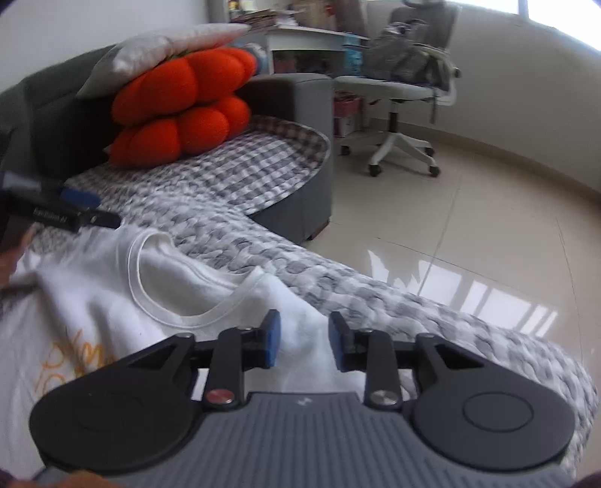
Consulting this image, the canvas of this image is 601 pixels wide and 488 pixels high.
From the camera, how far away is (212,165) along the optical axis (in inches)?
19.53

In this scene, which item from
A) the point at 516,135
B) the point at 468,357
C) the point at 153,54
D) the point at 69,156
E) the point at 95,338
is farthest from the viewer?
the point at 516,135

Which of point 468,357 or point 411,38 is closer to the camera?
point 468,357

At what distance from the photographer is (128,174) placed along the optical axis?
0.51 m

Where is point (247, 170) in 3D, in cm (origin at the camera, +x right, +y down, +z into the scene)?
(-10.4, -15.1, 51.5)

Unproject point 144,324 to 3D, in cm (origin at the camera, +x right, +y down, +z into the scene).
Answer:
(-12.4, 5.9, 18.8)

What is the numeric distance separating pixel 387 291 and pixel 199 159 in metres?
0.47

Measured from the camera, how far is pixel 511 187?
3.913 feet

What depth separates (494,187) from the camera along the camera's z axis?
1.19 m

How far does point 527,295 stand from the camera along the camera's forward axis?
2.153 feet

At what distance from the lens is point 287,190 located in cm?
53.9

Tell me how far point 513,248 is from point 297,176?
852 millimetres

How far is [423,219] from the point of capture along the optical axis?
980 mm

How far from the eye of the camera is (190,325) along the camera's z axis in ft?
0.61

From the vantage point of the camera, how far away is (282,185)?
540 mm

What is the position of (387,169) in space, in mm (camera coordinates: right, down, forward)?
(434, -407, 1332)

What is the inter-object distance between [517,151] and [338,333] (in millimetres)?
2044

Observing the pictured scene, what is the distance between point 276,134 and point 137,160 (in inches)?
12.84

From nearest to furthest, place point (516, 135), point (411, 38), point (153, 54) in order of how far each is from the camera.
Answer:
point (153, 54)
point (411, 38)
point (516, 135)

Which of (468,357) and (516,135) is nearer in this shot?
(468,357)

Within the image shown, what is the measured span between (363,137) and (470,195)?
79.8cm

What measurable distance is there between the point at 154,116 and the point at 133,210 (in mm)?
297

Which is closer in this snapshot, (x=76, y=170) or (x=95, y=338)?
(x=95, y=338)
